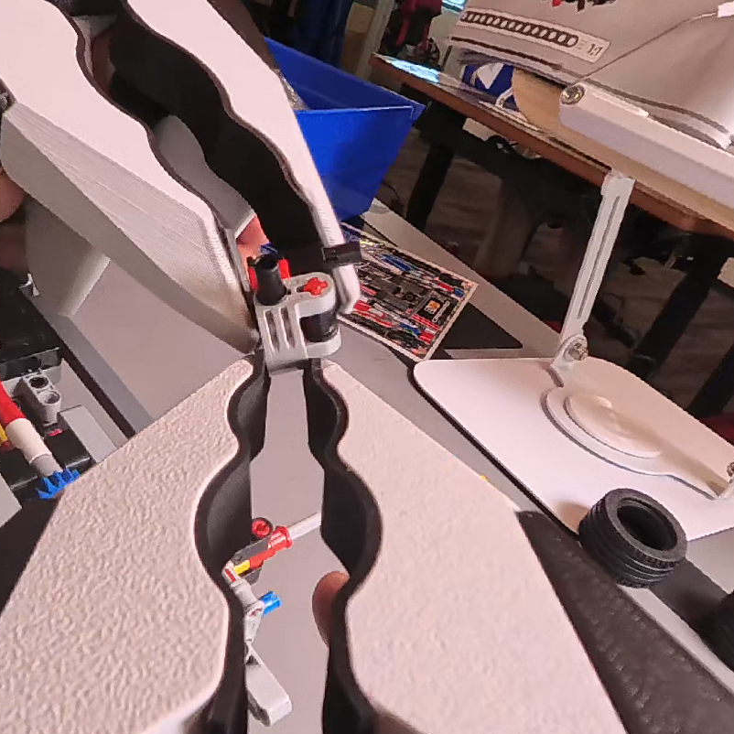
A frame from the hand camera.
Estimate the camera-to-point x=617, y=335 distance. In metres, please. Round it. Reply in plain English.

The z-distance from the camera to point x=617, y=335 is 2.65 m.

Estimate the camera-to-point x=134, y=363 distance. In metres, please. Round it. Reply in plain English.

The z-distance from the camera to point x=134, y=363 is 0.35 m.

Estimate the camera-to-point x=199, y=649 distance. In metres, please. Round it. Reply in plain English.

The z-distance from the camera to point x=199, y=649 is 0.07 m.

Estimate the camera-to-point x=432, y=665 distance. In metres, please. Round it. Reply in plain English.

The z-distance from the camera to point x=432, y=665 is 0.07 m.

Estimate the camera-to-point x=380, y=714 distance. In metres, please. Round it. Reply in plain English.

The z-distance from the camera to point x=380, y=714 is 0.07 m.

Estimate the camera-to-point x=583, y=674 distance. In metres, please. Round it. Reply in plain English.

The z-distance from the camera to point x=583, y=674 is 0.07 m.

